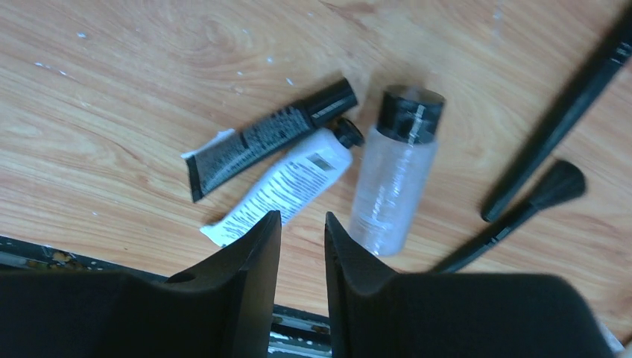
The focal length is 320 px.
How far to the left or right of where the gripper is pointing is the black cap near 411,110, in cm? My estimate is 5.0 centimeters right.
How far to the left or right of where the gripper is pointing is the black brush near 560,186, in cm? My estimate is 16.2 centimeters right.
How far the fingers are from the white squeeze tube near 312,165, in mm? 34 millimeters in a straight line.
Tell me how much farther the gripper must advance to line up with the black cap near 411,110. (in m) I'd say 0.034 meters.
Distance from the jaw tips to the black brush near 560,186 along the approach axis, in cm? 4.4 centimeters from the fingertips.
